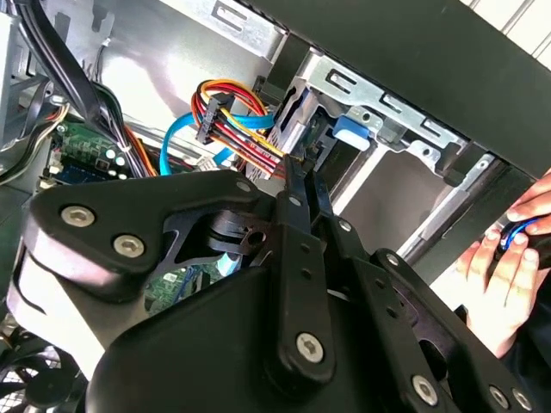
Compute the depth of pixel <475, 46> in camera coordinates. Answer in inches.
4.8 inches
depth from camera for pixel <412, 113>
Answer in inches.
5.4 inches
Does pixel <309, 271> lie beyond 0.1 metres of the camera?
no
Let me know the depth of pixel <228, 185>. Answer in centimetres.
10.9 centimetres
